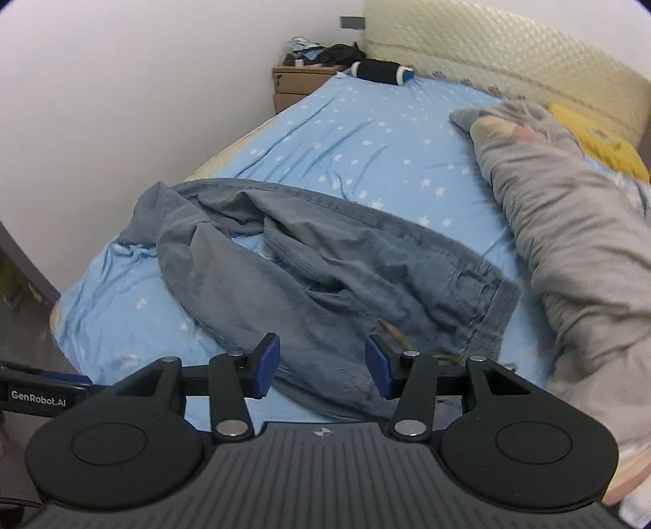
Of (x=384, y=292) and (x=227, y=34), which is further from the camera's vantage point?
(x=227, y=34)

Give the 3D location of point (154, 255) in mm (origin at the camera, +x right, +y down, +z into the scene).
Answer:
(-368, -20, 581)

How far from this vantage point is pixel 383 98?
1.068 metres

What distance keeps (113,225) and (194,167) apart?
475 mm

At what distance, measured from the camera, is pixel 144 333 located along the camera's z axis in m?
0.463

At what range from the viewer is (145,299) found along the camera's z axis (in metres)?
0.511

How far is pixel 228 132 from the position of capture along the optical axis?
53.92 inches

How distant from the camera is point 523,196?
462 millimetres

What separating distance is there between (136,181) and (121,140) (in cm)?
19.7

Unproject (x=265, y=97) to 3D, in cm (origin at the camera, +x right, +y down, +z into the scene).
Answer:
(-32.5, -92.8, 148.1)

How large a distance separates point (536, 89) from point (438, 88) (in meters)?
0.527

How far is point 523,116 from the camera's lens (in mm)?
852

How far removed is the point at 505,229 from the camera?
0.545 m

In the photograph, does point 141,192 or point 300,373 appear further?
point 141,192

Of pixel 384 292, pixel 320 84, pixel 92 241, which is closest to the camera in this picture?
pixel 384 292

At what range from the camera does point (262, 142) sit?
871mm

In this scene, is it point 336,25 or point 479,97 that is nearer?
point 479,97

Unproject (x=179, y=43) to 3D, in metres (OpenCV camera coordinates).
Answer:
(-0.592, -0.904, 0.881)

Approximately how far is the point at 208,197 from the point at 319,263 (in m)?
0.352

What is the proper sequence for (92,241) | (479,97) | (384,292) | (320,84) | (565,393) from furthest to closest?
(320,84), (479,97), (92,241), (384,292), (565,393)

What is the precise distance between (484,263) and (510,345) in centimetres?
14.2

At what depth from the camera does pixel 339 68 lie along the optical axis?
1325mm

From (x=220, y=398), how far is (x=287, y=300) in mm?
401
